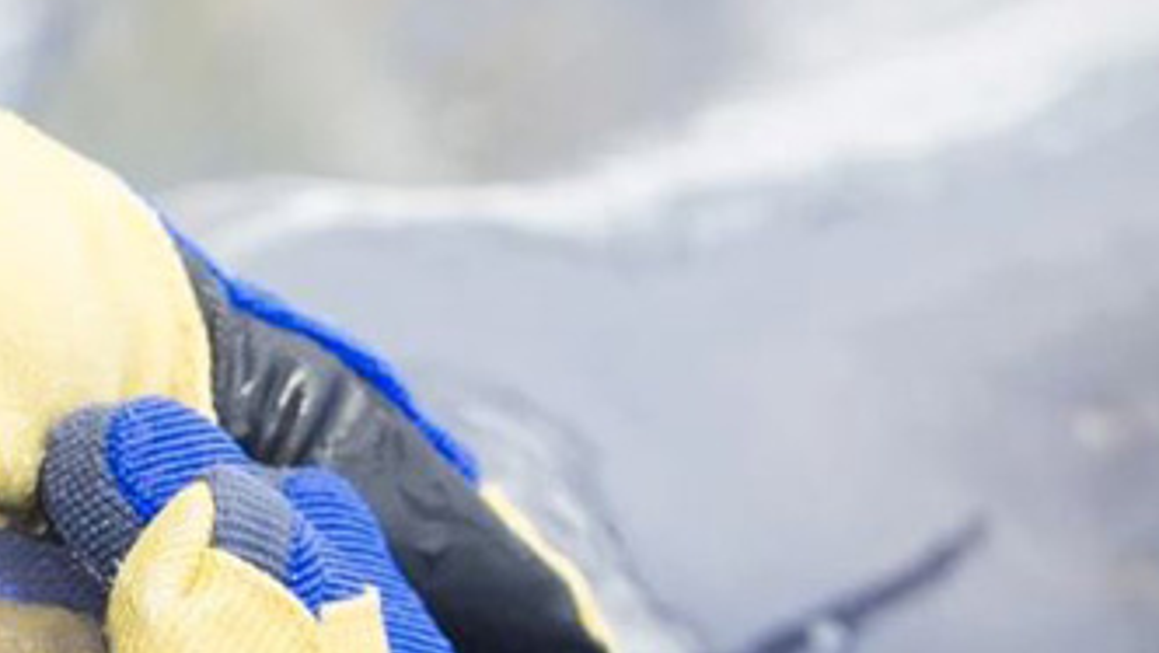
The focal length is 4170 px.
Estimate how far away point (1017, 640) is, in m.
0.716
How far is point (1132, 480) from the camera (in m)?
0.734
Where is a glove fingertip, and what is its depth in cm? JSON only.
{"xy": [123, 473], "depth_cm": 52.9}
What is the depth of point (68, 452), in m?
0.534
